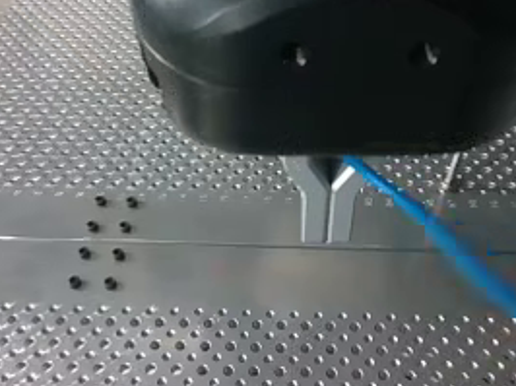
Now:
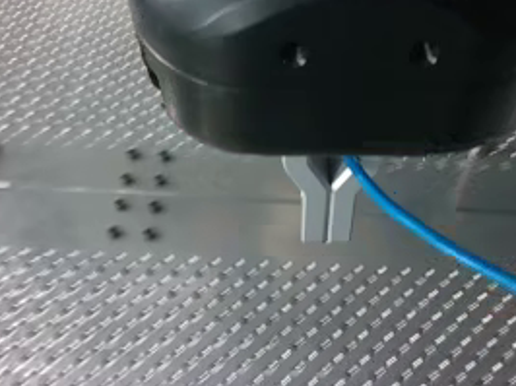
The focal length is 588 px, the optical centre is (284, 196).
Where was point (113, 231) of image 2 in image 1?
[74, 281]
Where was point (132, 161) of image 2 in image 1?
[99, 208]
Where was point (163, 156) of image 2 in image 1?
[131, 202]
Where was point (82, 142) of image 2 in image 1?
[51, 190]
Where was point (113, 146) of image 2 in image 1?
[82, 193]
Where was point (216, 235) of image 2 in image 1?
[178, 282]
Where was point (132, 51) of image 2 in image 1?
[105, 99]
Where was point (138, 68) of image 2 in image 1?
[114, 114]
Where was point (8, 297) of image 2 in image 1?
out of view
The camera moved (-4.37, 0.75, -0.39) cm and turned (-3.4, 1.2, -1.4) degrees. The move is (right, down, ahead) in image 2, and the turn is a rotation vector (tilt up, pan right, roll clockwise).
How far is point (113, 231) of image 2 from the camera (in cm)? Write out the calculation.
Same point in image 1: (74, 281)
Lens distortion: small
With the camera's turn undone = (74, 281) rotated by (3.4, -1.2, 1.4) degrees = (60, 241)
Parallax in x = 60 - 113 = -53 px
Pixels from centre = 60 - 284 = -224 px
Depth = (focal length × move right - pixels from centre × move ahead) / parallax = (588 × (-4.37) - (-224) × (-0.39)) / (-53) = (-2569.56 - 87.36) / (-53) = -2656.92 / (-53) = 50.1 cm
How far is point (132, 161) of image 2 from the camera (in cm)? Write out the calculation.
Same point in image 1: (99, 208)
Lens distortion: small
With the camera's turn undone = (99, 208) rotated by (3.4, -1.2, 1.4) degrees = (85, 168)
Parallax in x = 85 - 132 = -47 px
Pixels from centre = 85 - 284 = -199 px
Depth = (focal length × move right - pixels from centre × move ahead) / parallax = (588 × (-4.37) - (-199) × (-0.39)) / (-47) = (-2569.56 - 77.61) / (-47) = -2647.17 / (-47) = 56.3 cm
